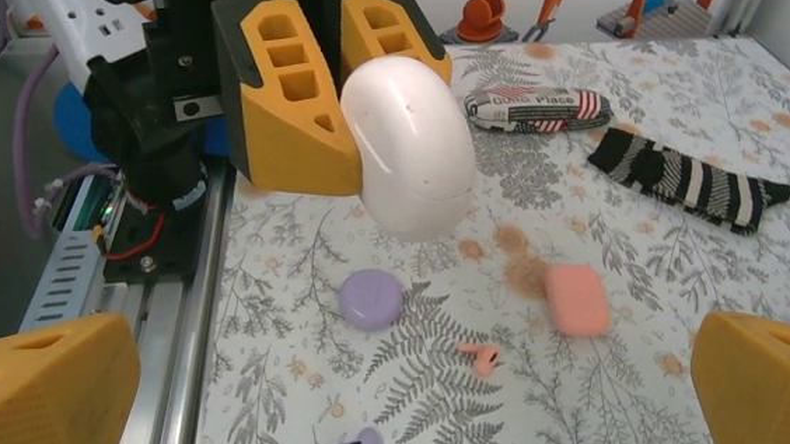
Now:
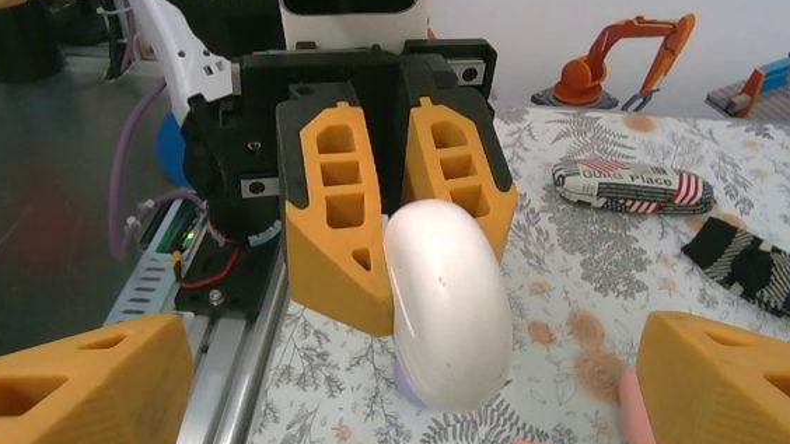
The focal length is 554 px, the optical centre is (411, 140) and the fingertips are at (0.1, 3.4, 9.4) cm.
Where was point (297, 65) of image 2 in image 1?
out of view
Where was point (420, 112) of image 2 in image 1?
[351, 0]
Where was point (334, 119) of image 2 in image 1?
[270, 11]
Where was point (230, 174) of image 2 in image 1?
[159, 102]
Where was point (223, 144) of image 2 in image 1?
[153, 62]
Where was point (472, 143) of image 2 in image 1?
[404, 23]
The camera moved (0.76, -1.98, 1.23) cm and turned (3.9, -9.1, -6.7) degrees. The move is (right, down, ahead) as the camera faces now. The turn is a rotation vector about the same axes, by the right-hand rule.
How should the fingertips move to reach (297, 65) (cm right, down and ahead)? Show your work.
Same point in image 1: out of view, so can't triangulate
Depth ≈ 18.1 cm
Right of the camera = (x - centre x) · depth / focal length = (297 - 411) · 18.1 / 554 = -3.7 cm
Down from the camera = (y - centre y) · depth / focal length = (65 - 140) · 18.1 / 554 = -2.5 cm
Offset = (right, down, depth) - fingertips = (-3.7, -2.5, 18.1) - (0.1, 3.4, 9.4) = (-3.8, -5.9, 8.7) cm
Would the fingertips close on that exact spot? no
